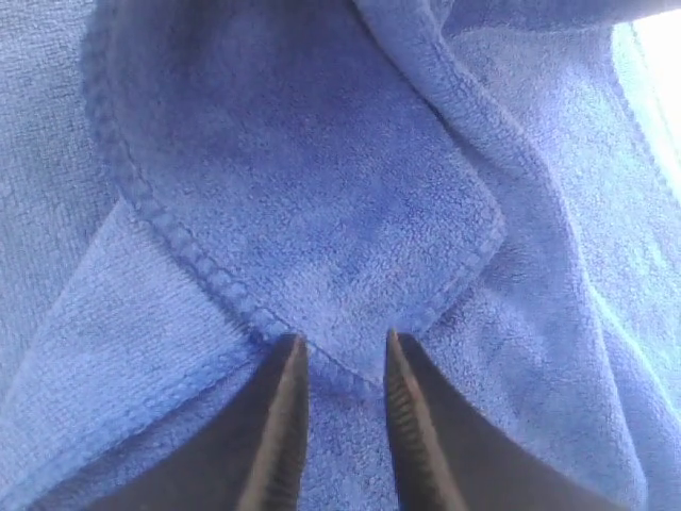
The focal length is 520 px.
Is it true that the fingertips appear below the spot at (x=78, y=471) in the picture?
no
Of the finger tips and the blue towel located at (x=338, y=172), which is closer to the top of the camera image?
the blue towel located at (x=338, y=172)
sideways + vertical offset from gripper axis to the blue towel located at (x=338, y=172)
left by 0.001 m; up by 0.032 m
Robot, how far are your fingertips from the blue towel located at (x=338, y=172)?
0.066 m
